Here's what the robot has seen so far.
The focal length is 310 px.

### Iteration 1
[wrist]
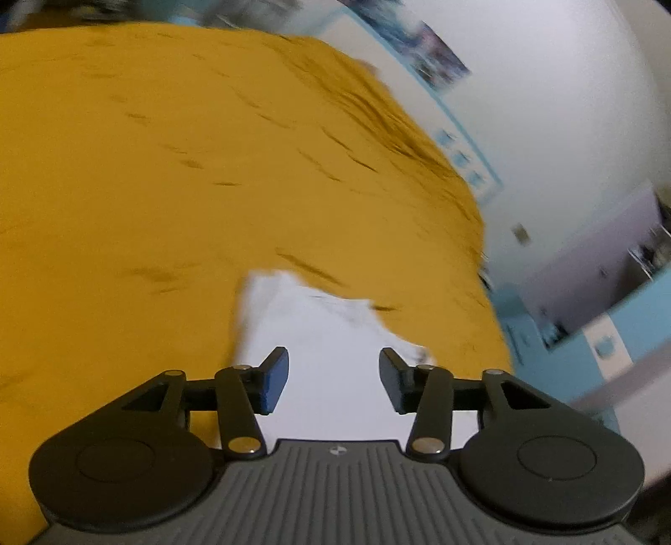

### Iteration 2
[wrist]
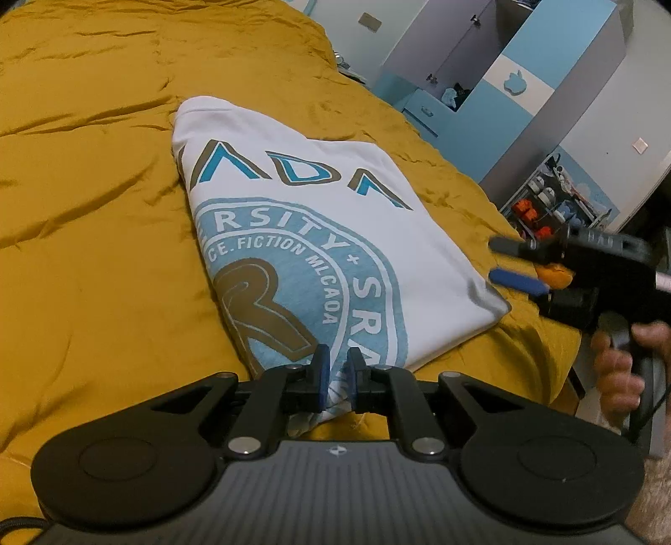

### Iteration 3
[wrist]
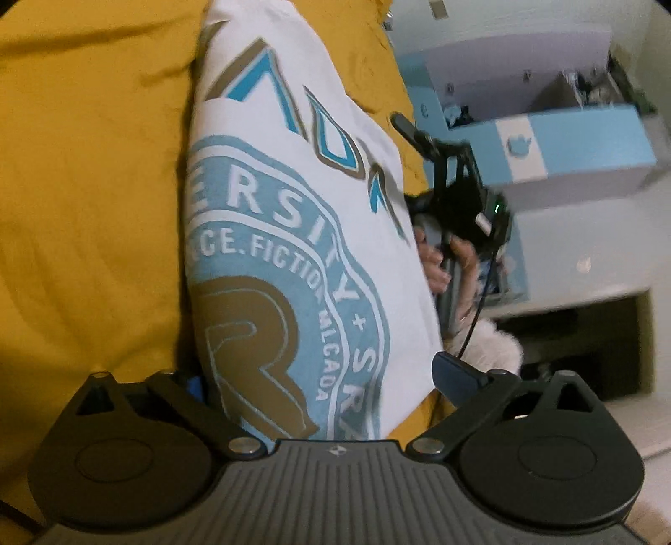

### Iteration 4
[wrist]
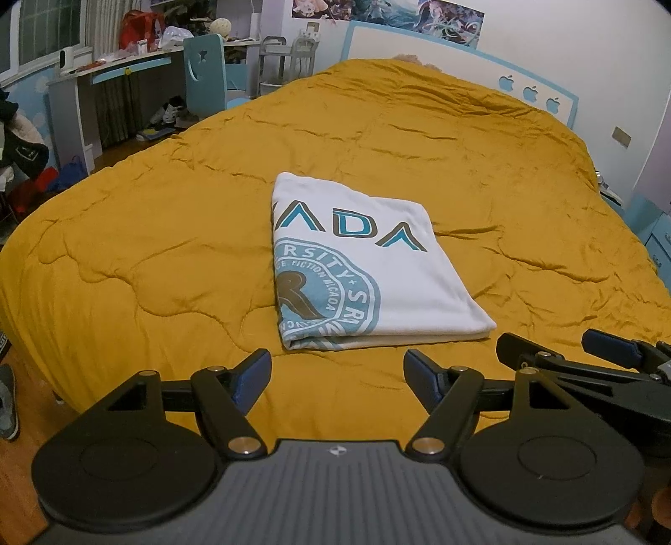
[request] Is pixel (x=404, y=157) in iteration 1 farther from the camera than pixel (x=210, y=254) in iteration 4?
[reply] yes
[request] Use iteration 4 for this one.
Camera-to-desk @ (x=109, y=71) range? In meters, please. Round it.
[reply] around 1.26 m
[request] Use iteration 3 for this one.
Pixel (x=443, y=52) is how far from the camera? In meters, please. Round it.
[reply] around 1.39 m
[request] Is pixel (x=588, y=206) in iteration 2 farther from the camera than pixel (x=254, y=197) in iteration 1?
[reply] yes
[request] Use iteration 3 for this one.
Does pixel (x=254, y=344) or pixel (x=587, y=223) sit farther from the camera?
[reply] pixel (x=587, y=223)
